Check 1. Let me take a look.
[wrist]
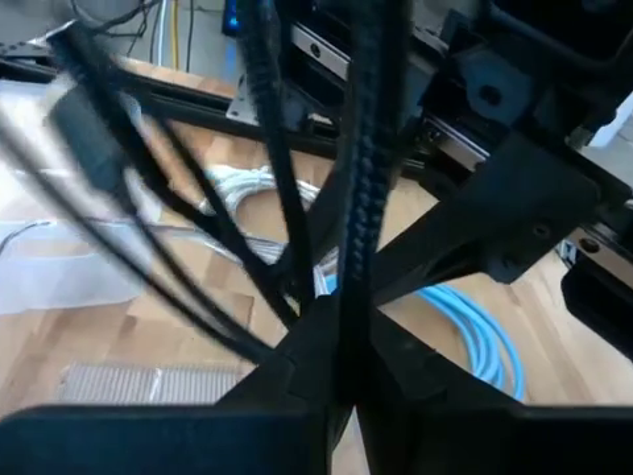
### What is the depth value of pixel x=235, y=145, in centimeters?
54.2

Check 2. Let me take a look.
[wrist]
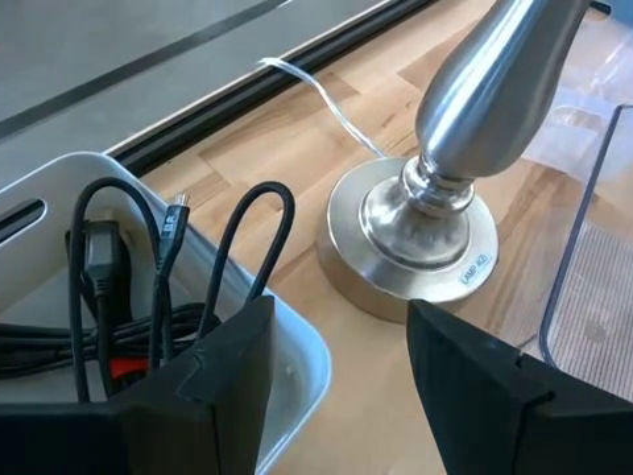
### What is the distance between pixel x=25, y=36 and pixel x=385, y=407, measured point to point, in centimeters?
212.0

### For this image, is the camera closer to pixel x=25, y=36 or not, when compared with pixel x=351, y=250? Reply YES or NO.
NO

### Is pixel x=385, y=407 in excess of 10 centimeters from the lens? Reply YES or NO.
YES

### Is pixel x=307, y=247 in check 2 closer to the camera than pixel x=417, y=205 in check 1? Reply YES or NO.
YES

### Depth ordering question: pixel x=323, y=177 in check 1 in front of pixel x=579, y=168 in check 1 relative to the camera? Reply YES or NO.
NO

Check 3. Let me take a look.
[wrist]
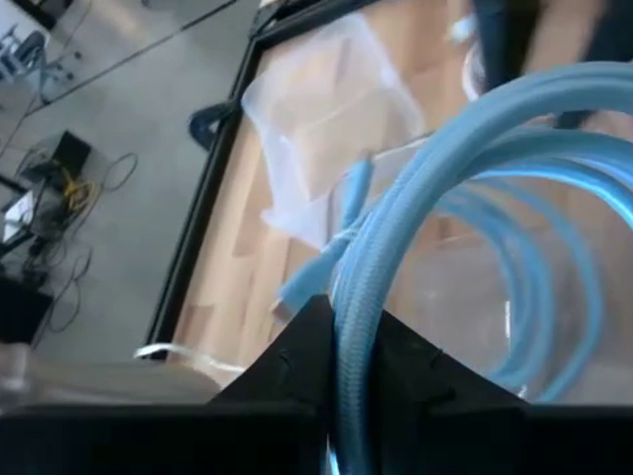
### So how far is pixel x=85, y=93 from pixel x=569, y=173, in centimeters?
464.4

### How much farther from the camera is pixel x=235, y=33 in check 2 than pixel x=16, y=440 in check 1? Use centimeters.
184.9

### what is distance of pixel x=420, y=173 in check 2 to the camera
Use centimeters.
26.0

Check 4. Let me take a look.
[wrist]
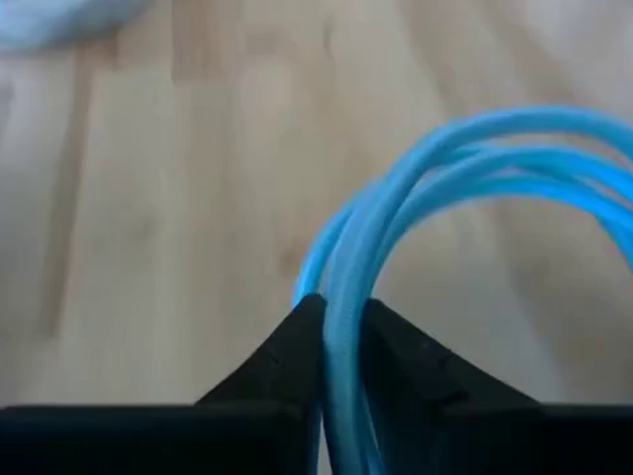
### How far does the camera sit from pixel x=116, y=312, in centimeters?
15.9

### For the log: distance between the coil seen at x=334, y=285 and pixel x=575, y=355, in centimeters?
11.0

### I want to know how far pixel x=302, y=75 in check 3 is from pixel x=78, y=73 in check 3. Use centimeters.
462.4

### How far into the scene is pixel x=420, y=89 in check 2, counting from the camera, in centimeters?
44.1

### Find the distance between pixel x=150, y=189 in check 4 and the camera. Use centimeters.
18.6

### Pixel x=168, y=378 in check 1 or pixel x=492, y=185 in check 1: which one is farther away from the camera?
pixel x=168, y=378 in check 1

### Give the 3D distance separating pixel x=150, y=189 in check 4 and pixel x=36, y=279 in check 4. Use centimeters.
5.8

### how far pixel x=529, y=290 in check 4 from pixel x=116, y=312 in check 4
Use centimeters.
15.6

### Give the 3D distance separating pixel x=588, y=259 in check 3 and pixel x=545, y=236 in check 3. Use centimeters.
3.1

